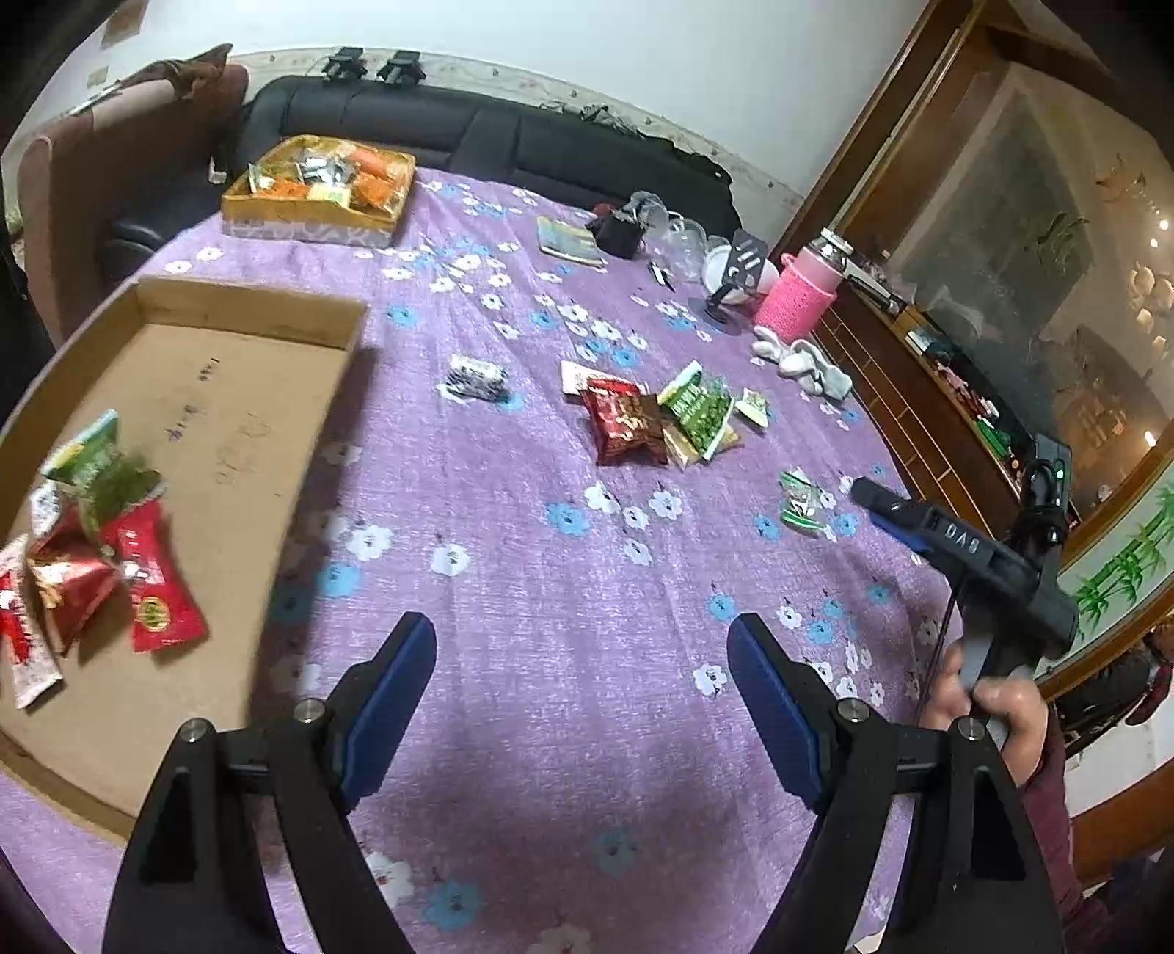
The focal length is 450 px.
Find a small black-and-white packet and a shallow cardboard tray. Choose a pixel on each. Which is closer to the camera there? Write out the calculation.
Small black-and-white packet: at (478, 379), depth ≈ 26.6 cm
Shallow cardboard tray: at (250, 309), depth ≈ 21.8 cm
Depths: 21.8 < 26.6
Closer: shallow cardboard tray
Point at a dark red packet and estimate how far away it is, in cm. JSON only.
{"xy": [624, 426], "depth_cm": 28.0}
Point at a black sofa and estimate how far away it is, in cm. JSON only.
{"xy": [485, 133], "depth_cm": 103.5}
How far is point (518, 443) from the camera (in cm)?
26.8
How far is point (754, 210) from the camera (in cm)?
151.0
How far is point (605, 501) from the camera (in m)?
0.262
